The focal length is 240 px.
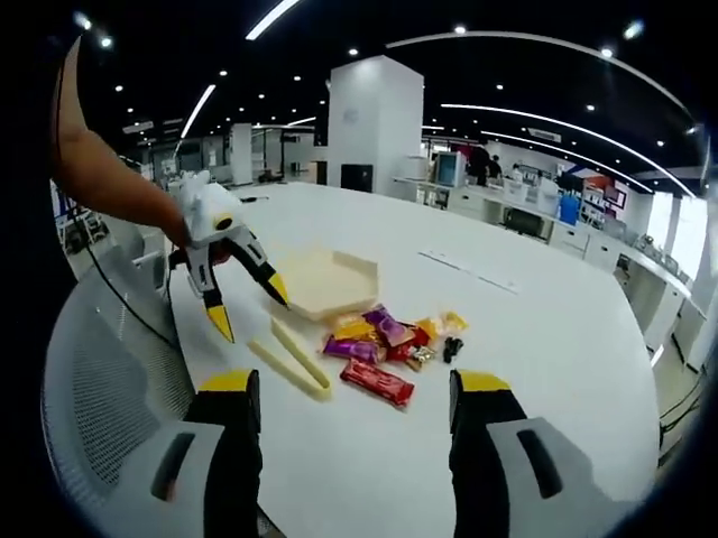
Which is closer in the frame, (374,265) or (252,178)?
(374,265)

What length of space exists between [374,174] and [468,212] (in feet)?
4.491

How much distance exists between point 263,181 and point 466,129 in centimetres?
579.8

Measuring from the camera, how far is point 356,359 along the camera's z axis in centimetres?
28.1

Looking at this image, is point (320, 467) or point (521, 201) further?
point (521, 201)

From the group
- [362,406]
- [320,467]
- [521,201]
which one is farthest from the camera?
[521,201]

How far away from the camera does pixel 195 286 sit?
242 millimetres

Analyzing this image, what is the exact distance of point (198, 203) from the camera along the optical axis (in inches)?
8.51

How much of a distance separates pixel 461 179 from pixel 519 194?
0.704m

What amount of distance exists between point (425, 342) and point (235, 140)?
22.396 ft

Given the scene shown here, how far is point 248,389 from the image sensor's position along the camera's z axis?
0.283ft

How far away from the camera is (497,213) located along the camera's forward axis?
2.557 meters

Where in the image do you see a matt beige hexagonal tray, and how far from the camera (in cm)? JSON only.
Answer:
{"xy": [325, 280], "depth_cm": 46.3}

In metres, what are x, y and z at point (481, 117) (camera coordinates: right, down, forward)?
(3.257, -3.955, 4.541)

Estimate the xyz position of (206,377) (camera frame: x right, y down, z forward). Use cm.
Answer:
(-19.0, 13.7, 23.8)

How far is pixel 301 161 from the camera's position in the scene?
18.387ft

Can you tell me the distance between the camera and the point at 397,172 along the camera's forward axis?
3.171m

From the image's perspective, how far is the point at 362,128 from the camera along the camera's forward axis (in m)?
2.843
